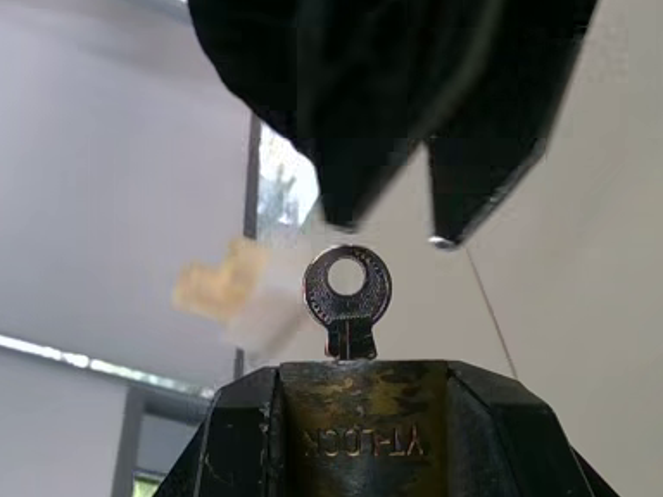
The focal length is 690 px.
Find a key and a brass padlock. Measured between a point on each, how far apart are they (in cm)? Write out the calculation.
Key: pixel (346, 295), depth ≈ 11.2 cm
Brass padlock: pixel (363, 465), depth ≈ 9.3 cm
Gap across the image ≈ 2.4 cm
Depth gap = 11.2 − 9.3 = 1.9 cm
Total distance = √(gap across the image² + depth gap²) = √(2.4² + 1.9²) = 3.1 cm
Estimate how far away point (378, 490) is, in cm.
9.4
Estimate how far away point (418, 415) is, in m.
0.093
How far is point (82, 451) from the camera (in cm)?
89.0
